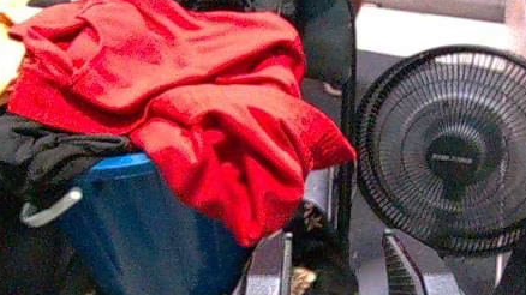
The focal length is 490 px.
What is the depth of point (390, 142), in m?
0.788
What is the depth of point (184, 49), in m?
0.483
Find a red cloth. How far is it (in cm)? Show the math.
Position in the image: (201, 86)
Endpoints: (48, 8), (324, 167)
Size in pixels = sqrt((324 - 48)^2 + (167 - 8)^2) = 319 px
Physical size: about 31.9 cm
Distance = focal length * physical size / size in pixels = 490 * 31.9 / 319 = 49.0 cm
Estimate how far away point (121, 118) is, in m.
0.438
